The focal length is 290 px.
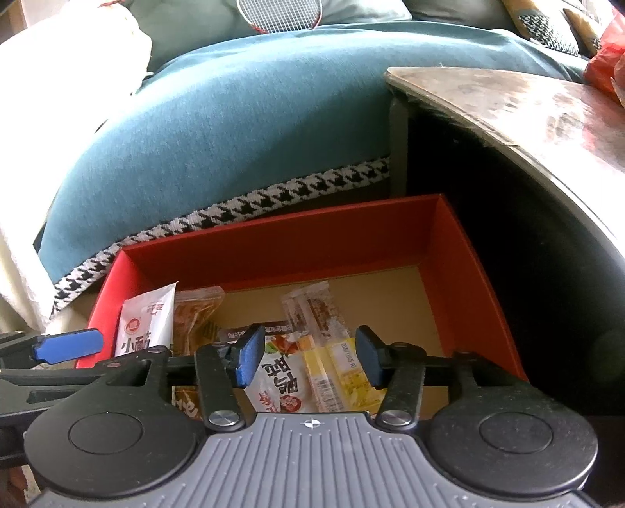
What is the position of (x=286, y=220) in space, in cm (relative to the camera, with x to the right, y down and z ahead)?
(-1.8, -3.1, 21.0)

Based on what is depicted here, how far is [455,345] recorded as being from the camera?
0.179 meters

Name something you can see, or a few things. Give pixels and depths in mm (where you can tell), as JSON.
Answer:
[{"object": "dark table", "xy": [527, 109], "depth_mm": 139}, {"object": "yellow packet", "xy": [343, 375], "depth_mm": 174}, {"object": "white-and-red packet", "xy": [283, 375], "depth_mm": 182}, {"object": "red box", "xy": [281, 242], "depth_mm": 223}, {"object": "clear-wrapped bar", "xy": [313, 308]}]

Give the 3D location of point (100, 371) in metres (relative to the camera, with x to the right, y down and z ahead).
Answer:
(-0.064, 0.033, 0.067)

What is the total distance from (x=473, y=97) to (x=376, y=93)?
3.43 inches

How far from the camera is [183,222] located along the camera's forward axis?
8.71 inches

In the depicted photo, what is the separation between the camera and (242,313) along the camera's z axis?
0.785 feet

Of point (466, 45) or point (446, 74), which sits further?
point (466, 45)

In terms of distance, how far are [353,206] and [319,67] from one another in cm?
12.7

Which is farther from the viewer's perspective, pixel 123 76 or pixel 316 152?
pixel 123 76

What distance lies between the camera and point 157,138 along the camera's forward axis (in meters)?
0.192

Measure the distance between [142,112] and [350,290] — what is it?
9.63 inches

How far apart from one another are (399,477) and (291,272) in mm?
211

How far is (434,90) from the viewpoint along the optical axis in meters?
0.156

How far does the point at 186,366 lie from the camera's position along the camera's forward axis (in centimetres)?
8.4

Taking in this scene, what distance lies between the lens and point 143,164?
194mm

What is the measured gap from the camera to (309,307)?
222 millimetres

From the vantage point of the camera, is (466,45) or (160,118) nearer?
(160,118)
